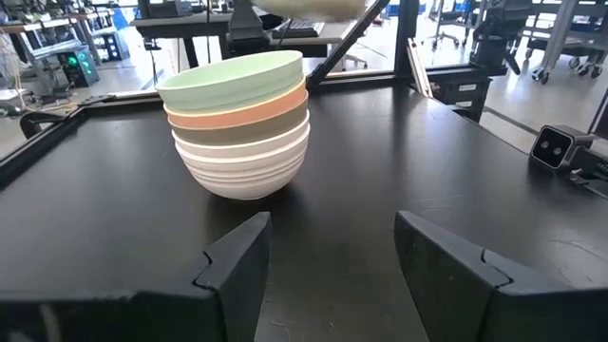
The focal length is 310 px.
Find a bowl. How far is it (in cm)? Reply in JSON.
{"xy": [224, 85], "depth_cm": 26.2}
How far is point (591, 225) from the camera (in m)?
0.307
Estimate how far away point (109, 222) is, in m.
0.350
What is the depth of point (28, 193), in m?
0.410
